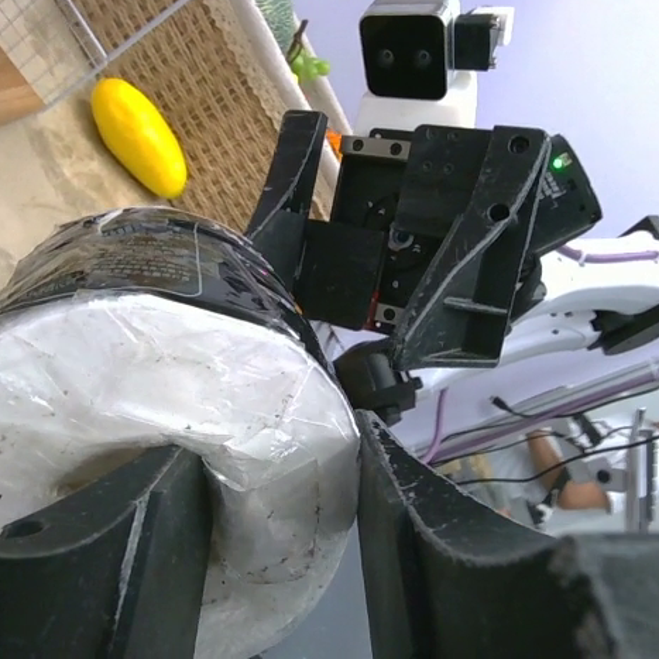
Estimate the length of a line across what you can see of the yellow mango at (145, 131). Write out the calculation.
Real size ≈ 5.7 cm
Endpoints: (116, 156), (163, 118)
Size in pixels = sqrt((163 - 116)^2 + (156 - 118)^2) = 60 px
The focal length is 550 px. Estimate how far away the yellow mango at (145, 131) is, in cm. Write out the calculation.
Distance = focal length * real size / size in pixels = 550 * 5.7 / 60 = 52.2 cm
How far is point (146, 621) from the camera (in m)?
0.069
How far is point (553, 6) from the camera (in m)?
0.686
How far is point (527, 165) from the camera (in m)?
0.216
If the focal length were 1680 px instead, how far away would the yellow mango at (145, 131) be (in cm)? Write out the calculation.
Distance = focal length * real size / size in pixels = 1680 * 5.7 / 60 = 159.6 cm
